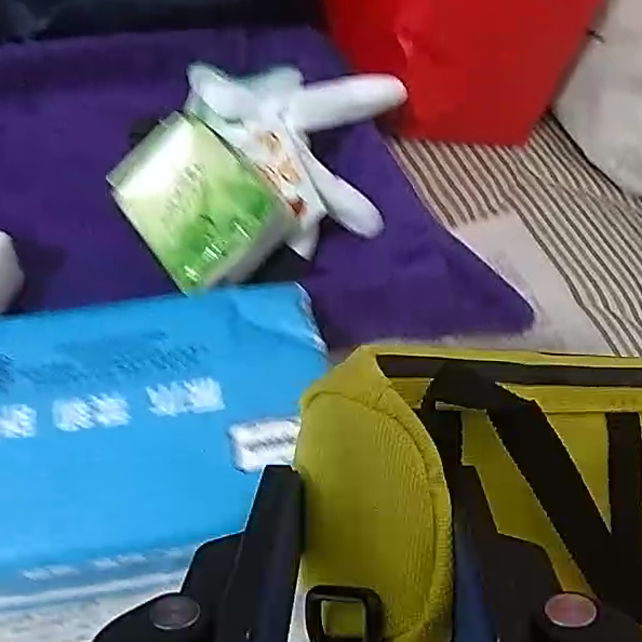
Q: Measuring in pixels up from the bottom edge of the photo, is the green packet seen at [189, 192] at a greater height than the blue tissue pack seen at [51, 455]?
A: yes
Q: Advising a photographer using on-camera flash on two matching objects: which risks being overexposed, the yellow pouch seen at [591, 455] or the green packet seen at [189, 192]?
A: the yellow pouch
Q: If the arm is centered on the yellow pouch seen at [591, 455] and needs to be centered on the blue tissue pack seen at [51, 455], does it move left or right in the camera view?
A: left
Q: Sweeping the yellow pouch seen at [591, 455] closer to the blue tissue pack seen at [51, 455]: fingers go on which side of the yellow pouch seen at [591, 455], right or left, in the camera view?
A: right
Q: A scan reads the image's pixels row by row starting from the bottom. Which does it reach first, the yellow pouch seen at [591, 455] or the green packet seen at [189, 192]?
A: the yellow pouch
Q: Which side of centre would the green packet seen at [189, 192] appear on in a copy of this photo wrongly mirrored left-to-right twice, right or left?
A: left
